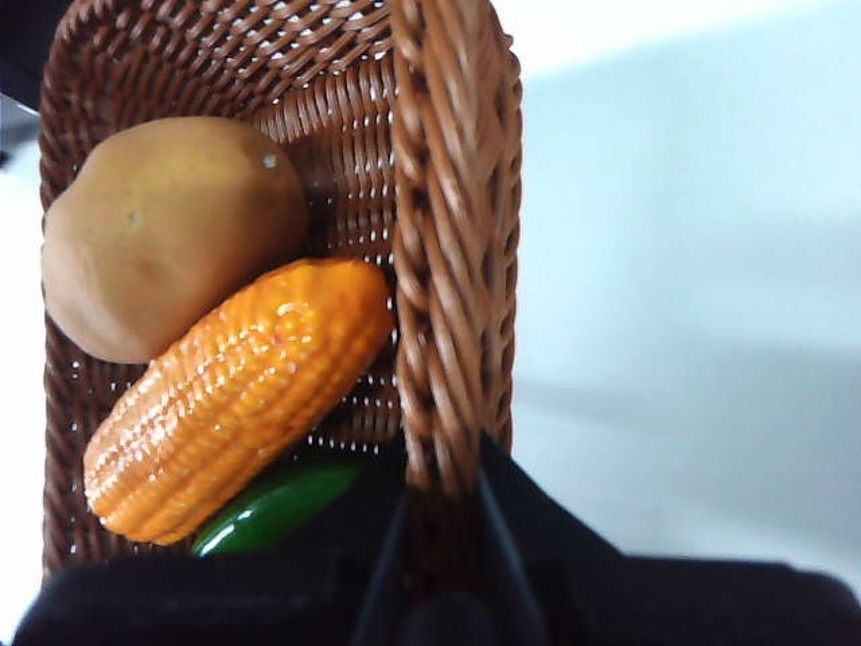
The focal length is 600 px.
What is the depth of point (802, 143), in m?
0.25
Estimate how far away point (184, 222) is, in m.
0.16
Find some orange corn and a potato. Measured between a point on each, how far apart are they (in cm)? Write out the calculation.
Orange corn: at (240, 389), depth ≈ 14.3 cm
Potato: at (180, 207), depth ≈ 15.7 cm
Difference in the image plane ≈ 4.9 cm
Depth difference = 15.7 - 14.3 = 1.4 cm
Straight-line distance = sqrt(difference in the image plane^2 + depth difference^2) = sqrt(4.9^2 + 1.4^2) = 5.1 cm
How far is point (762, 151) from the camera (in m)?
0.26
